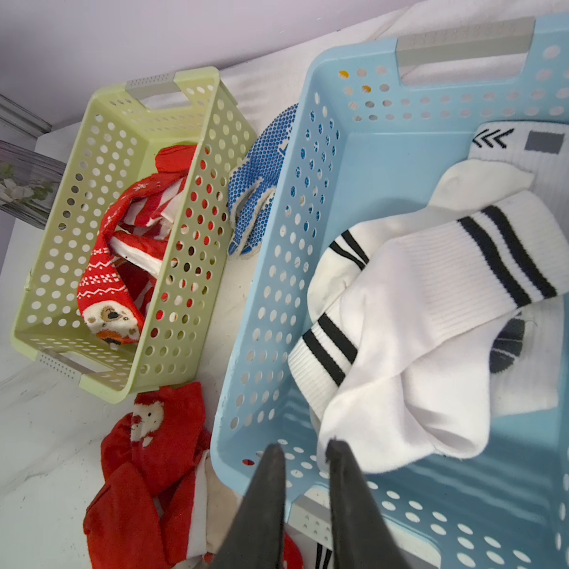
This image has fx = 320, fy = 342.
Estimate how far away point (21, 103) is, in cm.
59.1
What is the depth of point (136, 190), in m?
0.380
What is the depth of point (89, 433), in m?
0.384
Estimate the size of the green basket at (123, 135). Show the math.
True span ~ 29.4 cm
Edge pixels: (92, 393), (182, 72)
Apparent span = sqrt((182 - 92)**2 + (393 - 72)**2) = 333 px
